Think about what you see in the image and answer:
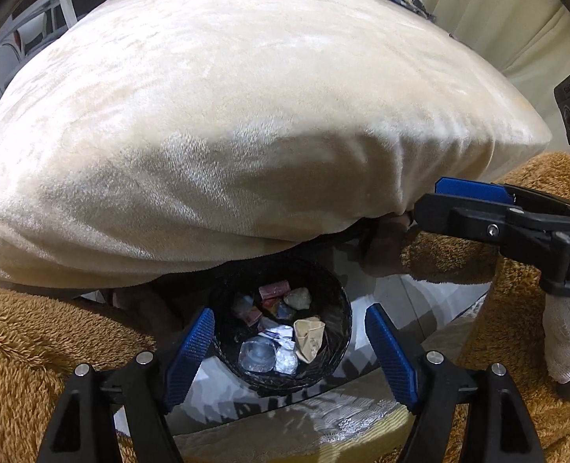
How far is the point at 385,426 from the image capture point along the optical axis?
0.580 ft

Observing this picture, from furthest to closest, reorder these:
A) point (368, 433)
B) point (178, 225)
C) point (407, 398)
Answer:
point (368, 433) > point (178, 225) > point (407, 398)

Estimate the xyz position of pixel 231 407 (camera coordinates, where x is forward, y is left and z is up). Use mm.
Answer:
(415, 120, -379)

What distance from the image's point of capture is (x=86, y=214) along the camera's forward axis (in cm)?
10.2

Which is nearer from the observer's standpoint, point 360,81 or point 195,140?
point 195,140

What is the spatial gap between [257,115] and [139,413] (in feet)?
0.485

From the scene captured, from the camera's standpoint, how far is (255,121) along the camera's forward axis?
0.420 feet

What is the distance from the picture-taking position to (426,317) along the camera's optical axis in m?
0.557

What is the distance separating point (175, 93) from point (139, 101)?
0.024m

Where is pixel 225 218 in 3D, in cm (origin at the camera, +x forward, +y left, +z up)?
(15.4, 3.9, 0.9)

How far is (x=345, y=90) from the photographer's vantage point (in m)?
0.154

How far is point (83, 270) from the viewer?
12.6 cm

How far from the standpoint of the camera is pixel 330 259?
58.8cm

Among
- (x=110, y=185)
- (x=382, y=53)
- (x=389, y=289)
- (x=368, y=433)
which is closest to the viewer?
(x=110, y=185)

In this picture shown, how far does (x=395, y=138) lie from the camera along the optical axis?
16.7 cm

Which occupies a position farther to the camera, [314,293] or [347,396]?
[314,293]

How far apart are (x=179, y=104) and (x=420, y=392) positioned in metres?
0.180

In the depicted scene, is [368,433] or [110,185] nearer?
[110,185]

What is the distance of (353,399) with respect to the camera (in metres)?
0.272

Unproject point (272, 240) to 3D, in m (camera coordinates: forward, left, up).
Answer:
(0.208, 0.011, -0.007)

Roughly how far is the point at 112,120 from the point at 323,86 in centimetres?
14.0

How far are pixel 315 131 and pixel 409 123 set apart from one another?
0.093 m

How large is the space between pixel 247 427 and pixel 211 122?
1.215 feet
